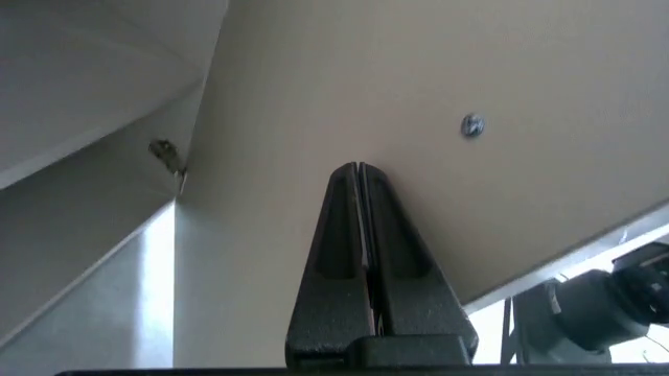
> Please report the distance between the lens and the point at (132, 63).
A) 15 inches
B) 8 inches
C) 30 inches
A) 15 inches
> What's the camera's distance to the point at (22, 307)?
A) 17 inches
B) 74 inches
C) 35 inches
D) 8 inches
A) 17 inches
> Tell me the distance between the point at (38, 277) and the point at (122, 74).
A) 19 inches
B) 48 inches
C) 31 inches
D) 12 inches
D) 12 inches
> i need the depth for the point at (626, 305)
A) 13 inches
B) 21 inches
A) 13 inches
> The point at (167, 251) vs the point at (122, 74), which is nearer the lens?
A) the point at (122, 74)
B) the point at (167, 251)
A) the point at (122, 74)
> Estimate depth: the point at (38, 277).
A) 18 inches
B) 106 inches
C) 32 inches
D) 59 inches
A) 18 inches
